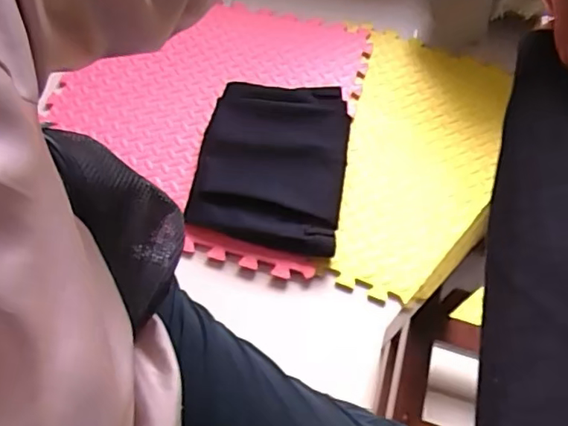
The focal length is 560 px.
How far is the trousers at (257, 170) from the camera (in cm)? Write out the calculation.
Edge pixels: (279, 86), (258, 244)
Physical size ~ 30.4 cm
Apparent size = sqrt((279 - 258)**2 + (244 - 86)**2) = 159 px
Depth = focal length * physical size / apparent size = 560 * 30.4 / 159 = 107.1 cm
